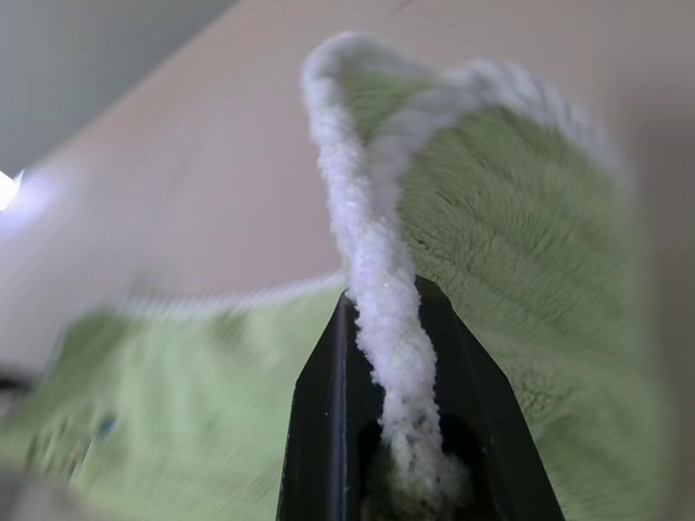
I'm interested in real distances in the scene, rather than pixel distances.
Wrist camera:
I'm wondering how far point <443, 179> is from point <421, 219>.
1.4 centimetres

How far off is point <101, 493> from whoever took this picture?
24.1 centimetres

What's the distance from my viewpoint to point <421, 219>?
10.7 centimetres

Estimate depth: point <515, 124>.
12.4 centimetres

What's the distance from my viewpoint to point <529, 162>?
12.4 centimetres

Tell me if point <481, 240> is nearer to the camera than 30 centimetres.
yep

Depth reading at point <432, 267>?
10.5 centimetres

